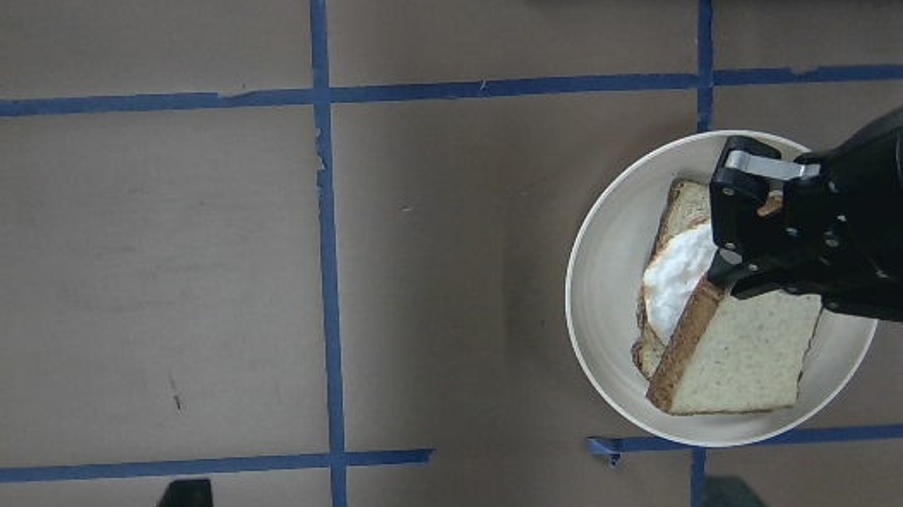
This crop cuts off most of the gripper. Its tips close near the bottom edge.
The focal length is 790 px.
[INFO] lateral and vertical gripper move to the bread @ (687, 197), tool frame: 17.3 cm to the right; 3.2 cm up
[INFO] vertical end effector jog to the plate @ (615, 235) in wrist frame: 0.7 cm up
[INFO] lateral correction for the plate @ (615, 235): Right
